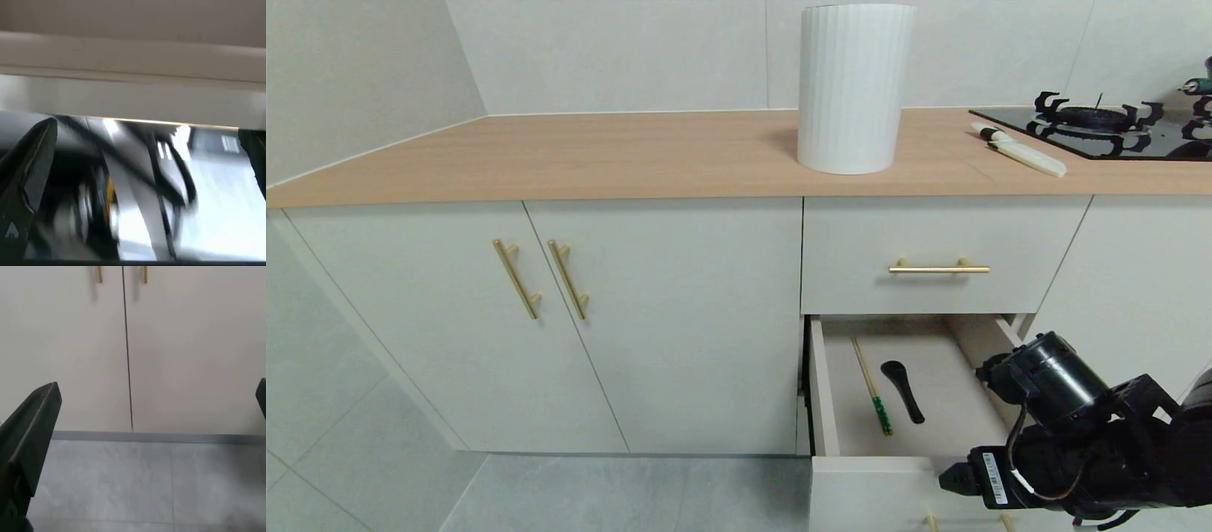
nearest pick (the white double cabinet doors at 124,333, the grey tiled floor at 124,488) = the white double cabinet doors
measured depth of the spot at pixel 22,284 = 51.4 cm
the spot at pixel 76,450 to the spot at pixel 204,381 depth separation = 27.1 cm
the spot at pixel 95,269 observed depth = 47.8 cm
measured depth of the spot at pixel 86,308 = 54.0 cm
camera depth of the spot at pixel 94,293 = 51.7 cm
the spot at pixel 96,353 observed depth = 61.4 cm
